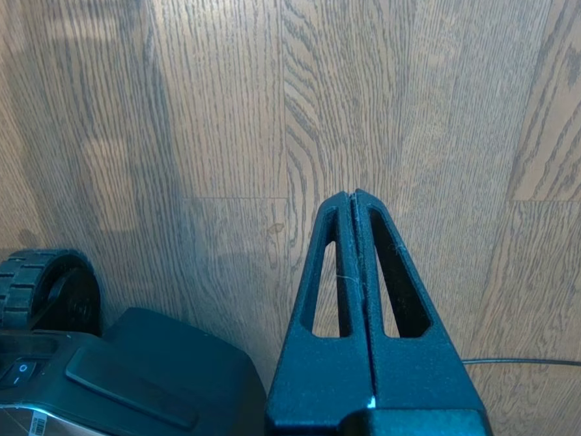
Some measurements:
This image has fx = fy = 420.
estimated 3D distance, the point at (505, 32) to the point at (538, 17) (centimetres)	3
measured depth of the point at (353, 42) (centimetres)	40
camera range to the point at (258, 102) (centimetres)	44
